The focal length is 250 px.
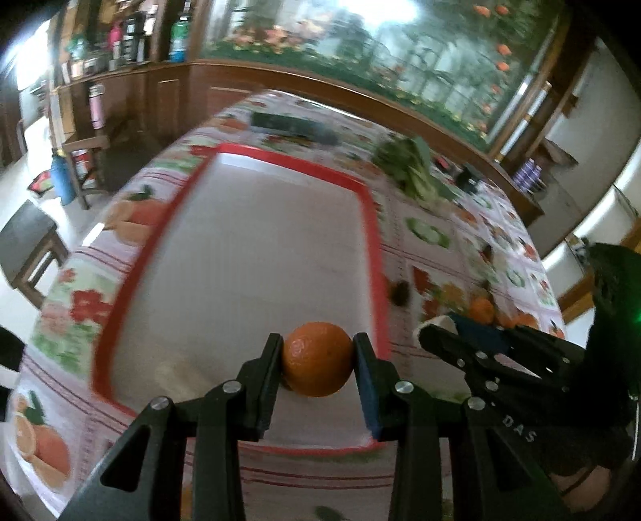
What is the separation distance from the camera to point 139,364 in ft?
0.437

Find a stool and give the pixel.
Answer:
(24,249)

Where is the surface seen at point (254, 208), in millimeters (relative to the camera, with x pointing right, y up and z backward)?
(-66, 72, -250)

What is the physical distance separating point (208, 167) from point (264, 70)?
1048 millimetres

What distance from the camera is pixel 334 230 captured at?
26.8 centimetres

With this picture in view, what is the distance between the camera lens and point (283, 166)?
0.286 metres

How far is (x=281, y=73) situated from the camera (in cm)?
86.4

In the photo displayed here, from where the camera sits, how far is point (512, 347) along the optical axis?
0.128 m

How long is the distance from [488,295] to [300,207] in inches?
10.81

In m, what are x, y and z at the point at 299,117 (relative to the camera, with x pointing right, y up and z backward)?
(-0.035, 0.327, -0.432)

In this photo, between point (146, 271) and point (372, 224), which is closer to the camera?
point (146, 271)

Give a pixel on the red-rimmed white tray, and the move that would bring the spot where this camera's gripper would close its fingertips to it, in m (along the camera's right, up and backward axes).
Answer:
[257, 257], offset (-0.054, 0.052, -0.087)

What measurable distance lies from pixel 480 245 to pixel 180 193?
0.465 meters

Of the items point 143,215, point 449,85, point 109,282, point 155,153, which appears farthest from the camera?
point 449,85

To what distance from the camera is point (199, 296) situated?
17.9cm

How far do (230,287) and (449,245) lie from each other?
310 millimetres

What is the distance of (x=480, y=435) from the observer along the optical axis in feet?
0.163

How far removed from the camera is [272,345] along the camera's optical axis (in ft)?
0.343

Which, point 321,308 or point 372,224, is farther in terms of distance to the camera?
point 372,224
